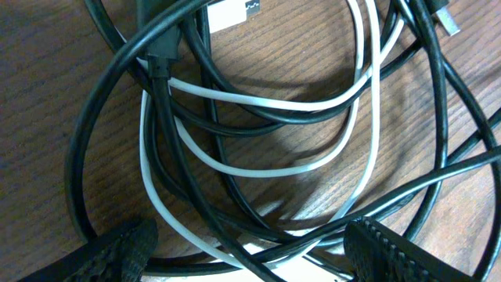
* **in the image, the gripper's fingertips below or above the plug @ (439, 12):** Below.
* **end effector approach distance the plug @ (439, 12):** 7 centimeters.
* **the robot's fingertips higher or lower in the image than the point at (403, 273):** Higher.
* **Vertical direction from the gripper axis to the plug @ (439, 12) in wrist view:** Up.
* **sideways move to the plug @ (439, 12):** 9 centimeters to the right.
